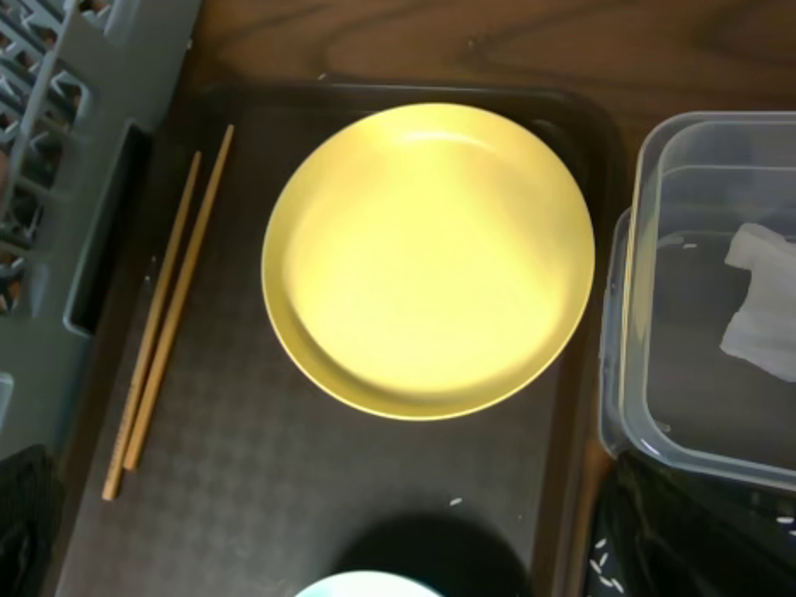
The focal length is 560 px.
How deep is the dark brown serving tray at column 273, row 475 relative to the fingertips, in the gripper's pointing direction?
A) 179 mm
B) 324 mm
A) 179 mm
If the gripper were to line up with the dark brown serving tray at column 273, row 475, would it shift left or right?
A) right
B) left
B) left
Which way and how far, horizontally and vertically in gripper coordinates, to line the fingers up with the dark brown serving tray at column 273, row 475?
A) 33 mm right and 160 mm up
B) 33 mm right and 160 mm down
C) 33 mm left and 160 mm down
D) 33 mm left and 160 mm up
C) 33 mm left and 160 mm down
